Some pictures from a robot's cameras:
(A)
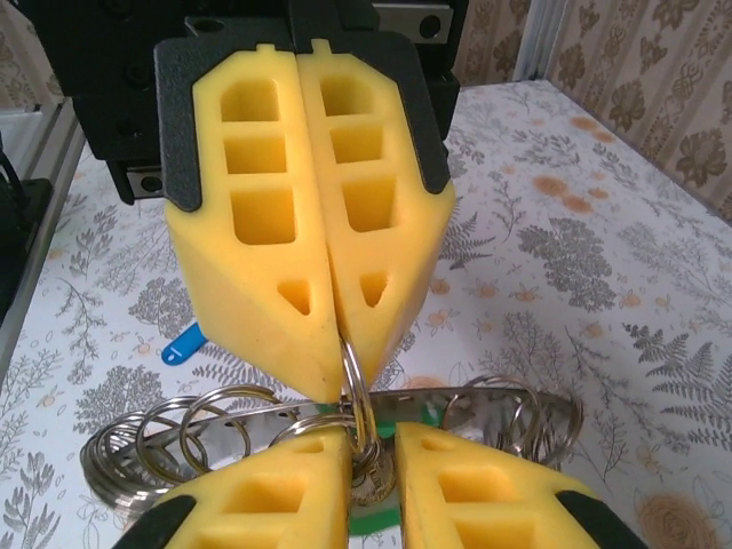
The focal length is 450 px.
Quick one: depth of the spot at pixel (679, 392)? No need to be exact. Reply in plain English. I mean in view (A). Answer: The camera sees the spot at pixel (679, 392) at a depth of 34 centimetres.
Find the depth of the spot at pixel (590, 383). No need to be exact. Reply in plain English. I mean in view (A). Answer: The camera sees the spot at pixel (590, 383) at a depth of 35 centimetres.
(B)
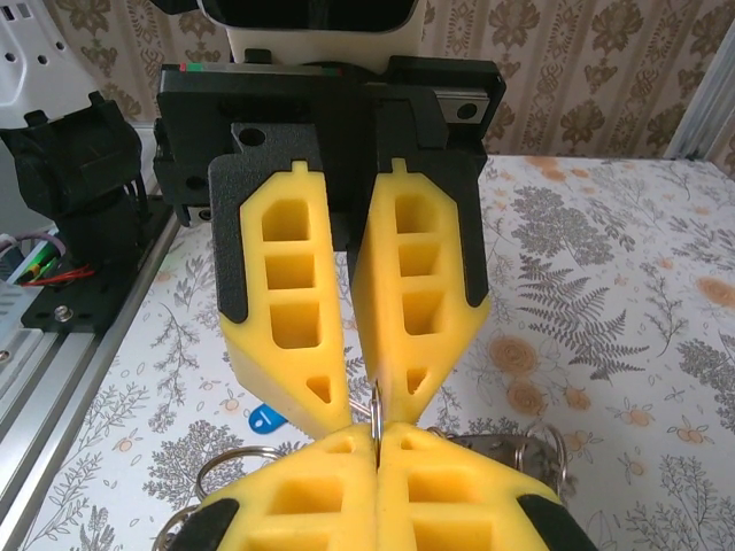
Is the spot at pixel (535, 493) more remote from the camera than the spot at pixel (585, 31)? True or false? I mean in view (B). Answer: false
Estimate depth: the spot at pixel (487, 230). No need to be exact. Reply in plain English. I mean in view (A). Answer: The picture puts the spot at pixel (487, 230) at a depth of 47 centimetres.
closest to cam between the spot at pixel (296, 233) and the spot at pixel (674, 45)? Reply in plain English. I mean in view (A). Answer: Between the spot at pixel (296, 233) and the spot at pixel (674, 45), the one that comes first in depth is the spot at pixel (296, 233).
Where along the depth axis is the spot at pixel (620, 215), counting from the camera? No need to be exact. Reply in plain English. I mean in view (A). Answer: The camera sees the spot at pixel (620, 215) at a depth of 49 centimetres.
